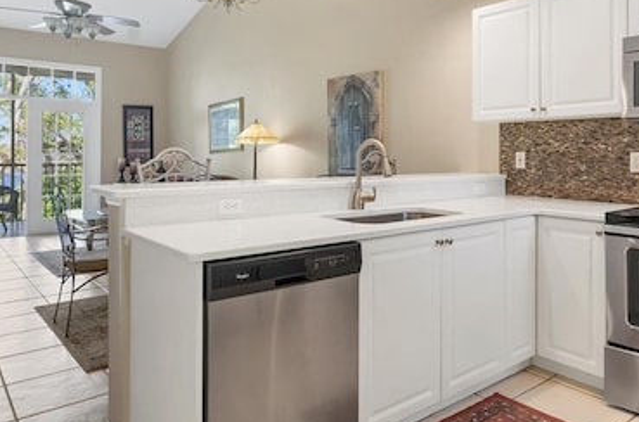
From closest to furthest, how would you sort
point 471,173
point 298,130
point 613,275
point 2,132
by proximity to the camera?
1. point 613,275
2. point 471,173
3. point 298,130
4. point 2,132

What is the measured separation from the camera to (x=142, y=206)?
6.92 feet

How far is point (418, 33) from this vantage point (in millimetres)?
4163

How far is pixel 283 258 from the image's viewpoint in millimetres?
1747

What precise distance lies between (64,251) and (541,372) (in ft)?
10.7

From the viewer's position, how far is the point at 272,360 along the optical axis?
5.79 feet

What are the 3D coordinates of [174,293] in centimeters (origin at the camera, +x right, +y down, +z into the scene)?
(-47, 26, 173)

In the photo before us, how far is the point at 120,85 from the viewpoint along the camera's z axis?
28.2 ft

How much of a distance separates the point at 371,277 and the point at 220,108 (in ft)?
19.3

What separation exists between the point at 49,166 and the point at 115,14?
253 centimetres

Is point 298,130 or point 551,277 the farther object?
point 298,130

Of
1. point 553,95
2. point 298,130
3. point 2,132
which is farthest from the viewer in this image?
point 2,132

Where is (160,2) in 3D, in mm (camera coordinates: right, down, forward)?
(-2394, -3165, 7519)

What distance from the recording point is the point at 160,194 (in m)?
2.14

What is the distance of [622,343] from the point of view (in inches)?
93.8

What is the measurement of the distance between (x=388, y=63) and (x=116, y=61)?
19.1ft

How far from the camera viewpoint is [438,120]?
405 centimetres

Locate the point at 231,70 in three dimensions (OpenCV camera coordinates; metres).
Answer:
(-1.25, -2.03, 7.14)

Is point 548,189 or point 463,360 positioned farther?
point 548,189

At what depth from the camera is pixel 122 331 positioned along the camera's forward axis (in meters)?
2.16

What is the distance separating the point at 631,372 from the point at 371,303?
134cm

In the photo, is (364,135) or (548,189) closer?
(548,189)

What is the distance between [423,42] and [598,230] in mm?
2313
